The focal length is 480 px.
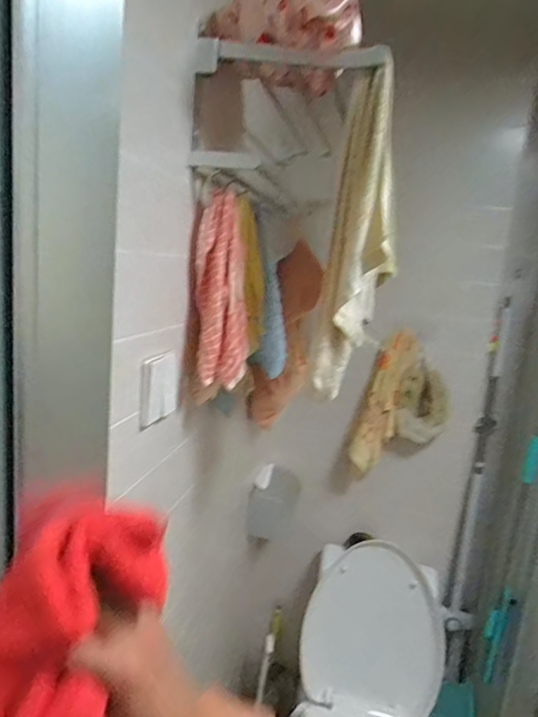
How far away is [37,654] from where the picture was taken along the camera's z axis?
290mm

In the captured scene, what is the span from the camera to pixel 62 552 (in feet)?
1.01

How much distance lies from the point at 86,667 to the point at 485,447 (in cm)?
139.4

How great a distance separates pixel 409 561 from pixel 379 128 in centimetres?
109.2

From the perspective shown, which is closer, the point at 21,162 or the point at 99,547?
the point at 21,162

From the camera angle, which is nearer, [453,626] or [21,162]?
[21,162]

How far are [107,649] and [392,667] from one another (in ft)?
3.81

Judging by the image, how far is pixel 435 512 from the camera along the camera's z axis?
1.48 meters

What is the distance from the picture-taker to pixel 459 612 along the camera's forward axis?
1576mm

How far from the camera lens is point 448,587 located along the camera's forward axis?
1577mm

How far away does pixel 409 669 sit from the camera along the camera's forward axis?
123.6 centimetres

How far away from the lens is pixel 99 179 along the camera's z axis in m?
0.34

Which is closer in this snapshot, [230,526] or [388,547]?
[388,547]

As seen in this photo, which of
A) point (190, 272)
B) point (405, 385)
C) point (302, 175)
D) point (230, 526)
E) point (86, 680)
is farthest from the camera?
point (230, 526)

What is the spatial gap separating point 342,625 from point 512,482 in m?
0.69

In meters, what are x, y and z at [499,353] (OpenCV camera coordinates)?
(0.668, -0.014, 1.386)

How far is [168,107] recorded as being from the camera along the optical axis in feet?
2.02

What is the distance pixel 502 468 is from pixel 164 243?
1.30 metres

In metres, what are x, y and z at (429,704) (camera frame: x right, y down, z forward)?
(0.411, 0.888, 1.223)

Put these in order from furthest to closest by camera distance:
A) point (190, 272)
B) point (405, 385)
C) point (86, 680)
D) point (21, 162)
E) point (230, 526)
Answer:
point (230, 526) > point (405, 385) > point (190, 272) > point (86, 680) > point (21, 162)

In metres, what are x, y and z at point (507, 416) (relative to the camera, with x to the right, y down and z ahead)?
(0.731, 0.179, 1.459)

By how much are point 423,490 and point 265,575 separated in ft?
1.86

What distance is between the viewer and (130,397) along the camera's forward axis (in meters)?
0.60
